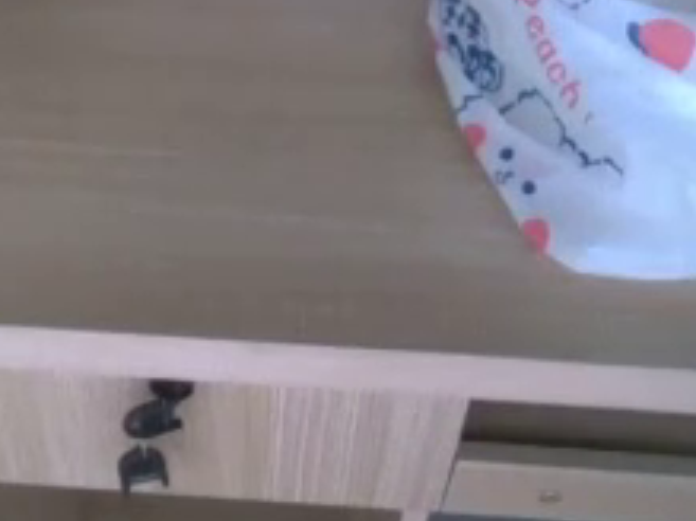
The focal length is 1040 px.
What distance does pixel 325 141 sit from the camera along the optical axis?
54.0 cm

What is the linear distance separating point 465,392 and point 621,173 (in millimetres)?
116

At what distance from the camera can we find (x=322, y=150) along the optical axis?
53.4 centimetres

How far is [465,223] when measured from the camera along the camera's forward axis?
0.507m

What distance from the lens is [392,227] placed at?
0.500 metres

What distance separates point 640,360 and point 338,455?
14.8cm

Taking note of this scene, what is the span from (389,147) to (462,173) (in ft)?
0.129

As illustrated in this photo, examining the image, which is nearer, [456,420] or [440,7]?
[456,420]

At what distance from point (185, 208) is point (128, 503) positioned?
0.554 m

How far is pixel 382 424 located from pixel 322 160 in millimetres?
135

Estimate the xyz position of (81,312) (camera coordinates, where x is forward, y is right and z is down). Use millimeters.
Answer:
(440, -115, 23)

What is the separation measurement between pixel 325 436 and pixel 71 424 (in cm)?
12.3

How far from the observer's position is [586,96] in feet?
1.563

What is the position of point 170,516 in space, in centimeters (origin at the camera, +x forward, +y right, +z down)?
(96.7, -17.0, 24.5)

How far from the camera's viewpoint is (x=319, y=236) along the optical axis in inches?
19.33

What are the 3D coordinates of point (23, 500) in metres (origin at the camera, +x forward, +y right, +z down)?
(0.674, -0.219, 0.162)

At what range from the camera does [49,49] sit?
0.572m

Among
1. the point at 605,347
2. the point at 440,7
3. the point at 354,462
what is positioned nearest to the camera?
the point at 605,347

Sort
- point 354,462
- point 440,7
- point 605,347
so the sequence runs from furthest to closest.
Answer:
1. point 440,7
2. point 354,462
3. point 605,347

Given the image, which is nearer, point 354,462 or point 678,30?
point 678,30

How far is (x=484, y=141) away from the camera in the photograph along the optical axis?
52.7 cm

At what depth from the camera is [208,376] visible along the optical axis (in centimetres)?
44.3

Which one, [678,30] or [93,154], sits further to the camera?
[93,154]
